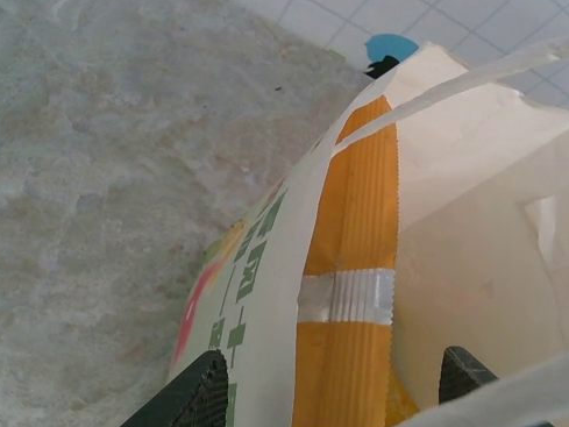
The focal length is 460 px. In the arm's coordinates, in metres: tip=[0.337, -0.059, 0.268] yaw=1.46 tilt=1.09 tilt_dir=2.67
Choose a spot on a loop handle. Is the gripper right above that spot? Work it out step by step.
Loop handle: pixel (516, 400)
Where the gripper would land: (295, 382)
Error right in the image ≈ 0.008 m
Error up in the image ≈ -0.009 m
Image right, in the arm's axes = (cos(yaw), sin(yaw)) = (cos(1.46), sin(1.46)) = (0.111, 0.994)
Image up, in the arm's axes = (-sin(yaw), cos(yaw)) = (-0.994, 0.111)
Move = error right × image right + error up × image up = 0.008 × (0.111, 0.994) + (-0.009) × (-0.994, 0.111) = (0.010, 0.007) m
Target = tip + move = (0.337, -0.059) + (0.010, 0.007) = (0.347, -0.052) m
Length of the move = √(0.010² + 0.007²) = 0.012 m
Lined up (within 0.02 m)? 0.012 < 0.02, so yes
